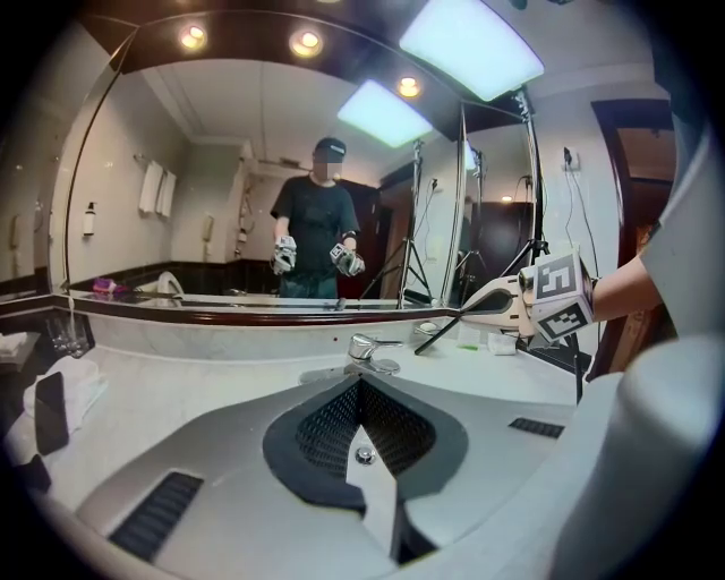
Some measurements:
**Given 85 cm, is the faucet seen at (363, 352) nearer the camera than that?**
yes

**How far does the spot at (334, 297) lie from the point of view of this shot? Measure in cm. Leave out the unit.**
118.3

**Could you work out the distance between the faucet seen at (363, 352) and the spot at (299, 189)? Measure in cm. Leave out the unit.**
98.7

